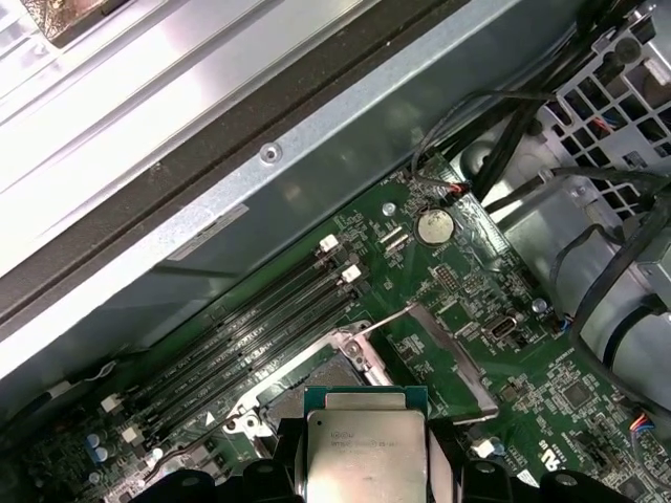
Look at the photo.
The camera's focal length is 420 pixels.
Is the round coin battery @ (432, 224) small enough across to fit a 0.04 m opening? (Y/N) Y
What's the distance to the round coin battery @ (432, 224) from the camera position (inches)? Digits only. 9.2
